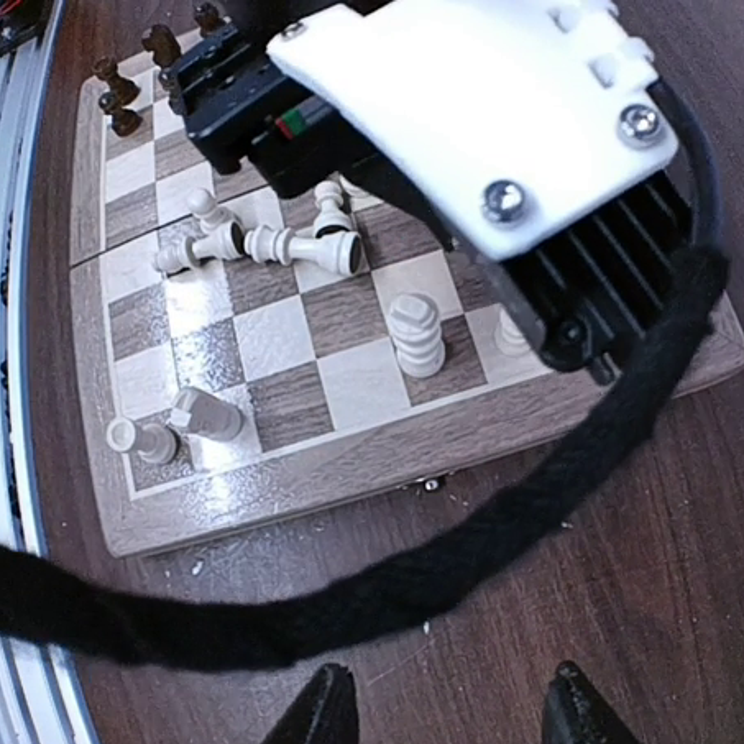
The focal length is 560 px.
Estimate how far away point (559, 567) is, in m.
0.22
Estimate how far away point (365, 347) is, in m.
0.22
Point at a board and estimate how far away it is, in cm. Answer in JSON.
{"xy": [286, 340], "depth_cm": 21.9}
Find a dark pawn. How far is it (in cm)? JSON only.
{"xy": [122, 86], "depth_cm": 24.4}
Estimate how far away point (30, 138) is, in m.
0.29
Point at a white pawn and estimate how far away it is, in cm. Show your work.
Position in the image: (414, 319)
Edge pixels: (393, 339), (441, 331)
Apparent span = sqrt((441 - 393)**2 + (339 - 331)**2) = 49 px
True span ~ 1.5 cm
Distance = focal length * true span / apparent span = 560 * 1.5 / 49 = 17.1 cm
